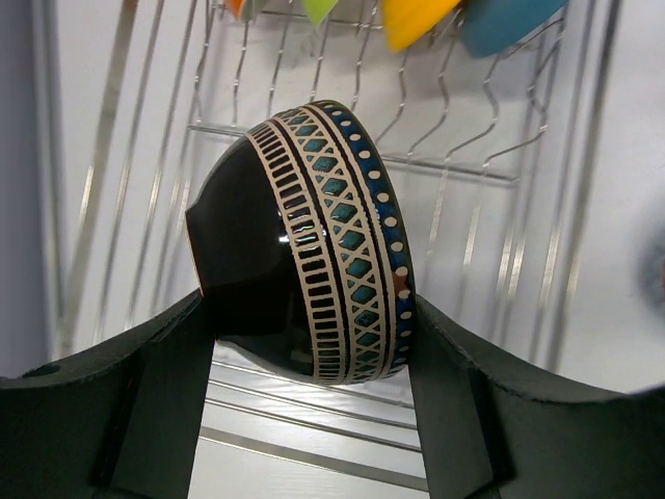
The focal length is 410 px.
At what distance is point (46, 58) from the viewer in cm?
40.2

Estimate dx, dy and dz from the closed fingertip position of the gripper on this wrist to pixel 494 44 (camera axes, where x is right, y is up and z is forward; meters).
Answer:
(0.112, 0.153, 0.112)

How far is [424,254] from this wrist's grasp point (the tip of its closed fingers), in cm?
22.0

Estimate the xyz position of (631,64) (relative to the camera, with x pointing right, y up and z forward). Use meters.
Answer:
(0.251, 0.157, 0.336)

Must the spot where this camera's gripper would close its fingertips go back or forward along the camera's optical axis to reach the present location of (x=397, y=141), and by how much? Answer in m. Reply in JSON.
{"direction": "forward", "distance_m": 0.207}

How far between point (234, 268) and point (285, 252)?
0.02 meters

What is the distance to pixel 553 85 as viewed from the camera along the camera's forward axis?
0.34 m

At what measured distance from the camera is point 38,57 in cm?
40.5

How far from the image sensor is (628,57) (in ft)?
1.10

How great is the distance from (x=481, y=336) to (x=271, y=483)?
0.31 metres

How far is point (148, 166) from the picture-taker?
382 millimetres

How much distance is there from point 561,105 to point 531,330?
0.630 feet

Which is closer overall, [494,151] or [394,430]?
[394,430]

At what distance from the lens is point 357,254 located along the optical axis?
115 mm

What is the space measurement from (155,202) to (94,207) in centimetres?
6.4

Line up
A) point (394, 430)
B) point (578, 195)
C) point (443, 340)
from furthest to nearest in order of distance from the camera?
point (578, 195), point (443, 340), point (394, 430)

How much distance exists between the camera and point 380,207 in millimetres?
119

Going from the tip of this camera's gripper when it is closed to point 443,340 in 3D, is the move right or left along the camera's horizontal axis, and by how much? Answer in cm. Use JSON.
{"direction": "right", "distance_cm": 3.5}

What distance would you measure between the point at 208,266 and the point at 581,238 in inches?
12.75

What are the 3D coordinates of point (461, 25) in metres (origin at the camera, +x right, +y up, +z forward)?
(0.090, 0.155, 0.276)

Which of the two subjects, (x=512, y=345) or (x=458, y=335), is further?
(x=512, y=345)

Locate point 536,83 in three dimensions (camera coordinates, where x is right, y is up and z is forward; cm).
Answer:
(17.6, 14.4, 34.4)

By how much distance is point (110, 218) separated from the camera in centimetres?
38.6

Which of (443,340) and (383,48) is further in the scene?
(383,48)

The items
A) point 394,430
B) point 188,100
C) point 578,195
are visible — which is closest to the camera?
point 394,430

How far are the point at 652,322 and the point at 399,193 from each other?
0.23m

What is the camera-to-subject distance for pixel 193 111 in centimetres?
37.8
